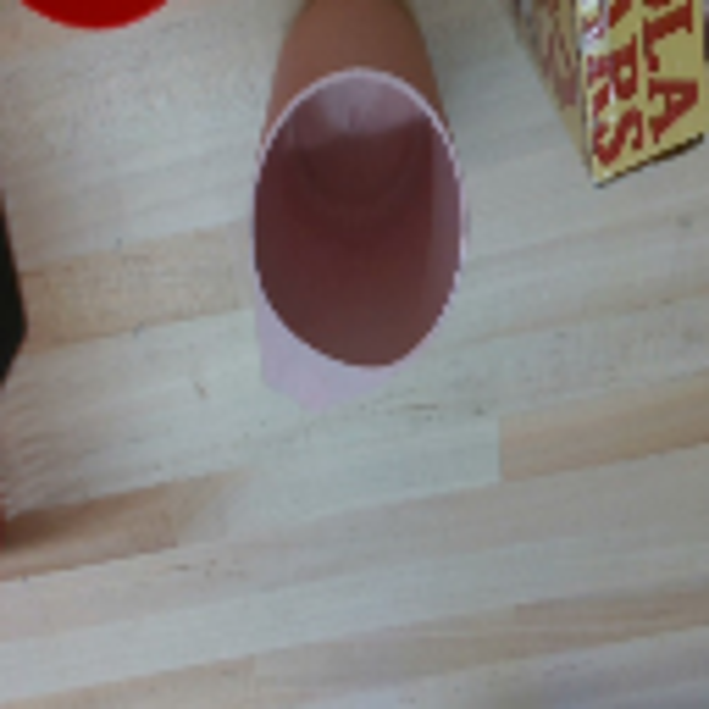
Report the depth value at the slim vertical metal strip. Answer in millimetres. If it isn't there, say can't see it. can't see it
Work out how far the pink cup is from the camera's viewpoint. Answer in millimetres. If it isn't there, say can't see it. About 295 mm.
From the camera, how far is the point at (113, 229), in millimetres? About 301 mm.
